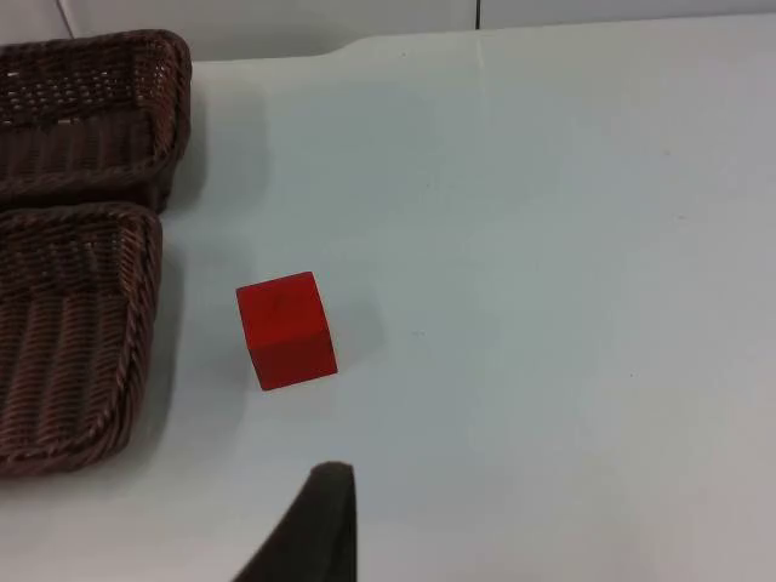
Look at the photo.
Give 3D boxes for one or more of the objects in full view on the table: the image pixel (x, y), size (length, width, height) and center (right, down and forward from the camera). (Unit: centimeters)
red cube: [286, 330]; [4.9, 4.8, 4.8]; [-6.3, 2.8, 46.1] cm

